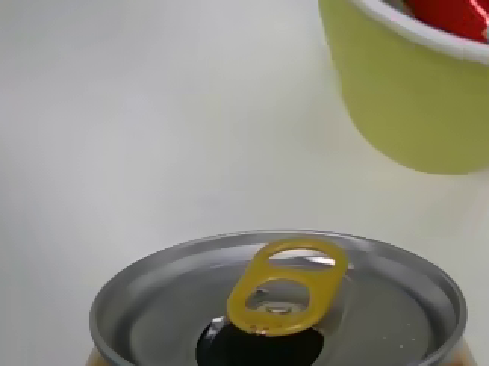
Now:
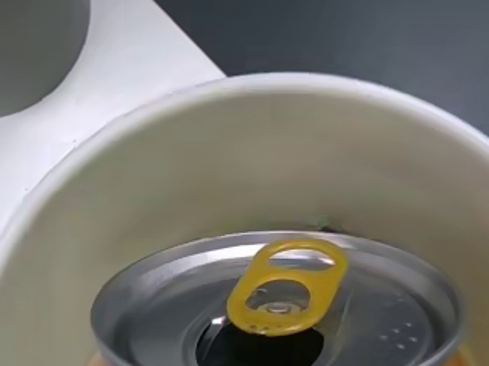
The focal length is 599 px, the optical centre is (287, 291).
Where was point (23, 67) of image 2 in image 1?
out of view
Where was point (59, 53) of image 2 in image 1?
out of view
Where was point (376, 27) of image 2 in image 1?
out of view
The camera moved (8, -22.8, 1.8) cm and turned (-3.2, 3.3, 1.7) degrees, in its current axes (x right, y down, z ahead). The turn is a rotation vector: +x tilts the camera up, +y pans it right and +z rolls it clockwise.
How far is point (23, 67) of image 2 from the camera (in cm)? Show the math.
Same point in image 1: out of view, so can't triangulate
Estimated depth ≈ 38.2 cm
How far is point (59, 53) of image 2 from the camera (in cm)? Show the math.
Same point in image 1: out of view, so can't triangulate
Estimated depth ≈ 40.4 cm
